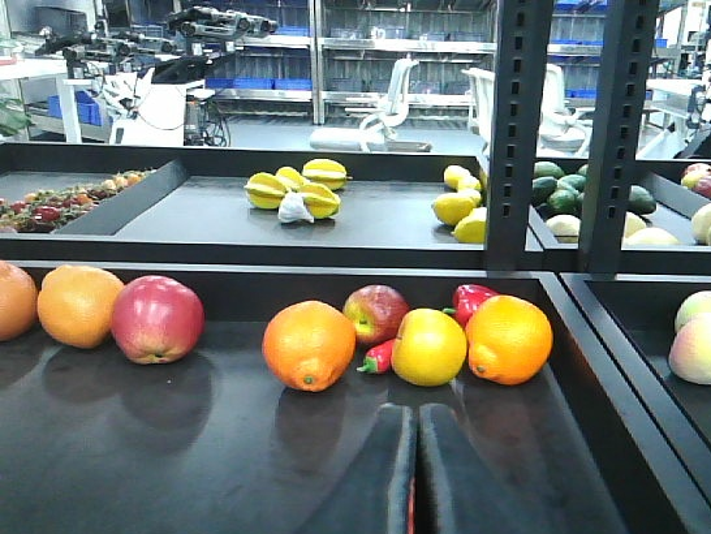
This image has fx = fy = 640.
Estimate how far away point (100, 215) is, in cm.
112.9
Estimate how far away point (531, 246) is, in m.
0.935
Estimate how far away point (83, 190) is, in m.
1.306
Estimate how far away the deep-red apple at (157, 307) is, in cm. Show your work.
Actual span: about 9.5 cm
Edge pixels: (157, 275), (157, 362)
Span in pixels = 362 - 275 = 87 px
Distance = focal length * actual span / span in pixels = 640 * 9.5 / 87 = 69.9 cm
